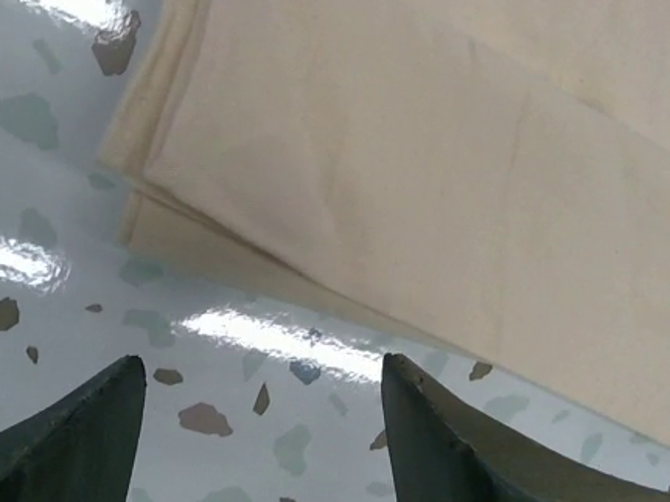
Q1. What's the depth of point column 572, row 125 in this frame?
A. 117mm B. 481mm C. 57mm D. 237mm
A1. D

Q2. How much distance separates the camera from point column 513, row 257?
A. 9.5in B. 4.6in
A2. A

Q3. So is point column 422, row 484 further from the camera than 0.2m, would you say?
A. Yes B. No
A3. B

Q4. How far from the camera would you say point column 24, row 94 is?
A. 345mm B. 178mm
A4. B

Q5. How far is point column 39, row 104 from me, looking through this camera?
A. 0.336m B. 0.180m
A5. B

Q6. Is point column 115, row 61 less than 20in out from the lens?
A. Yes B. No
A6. A

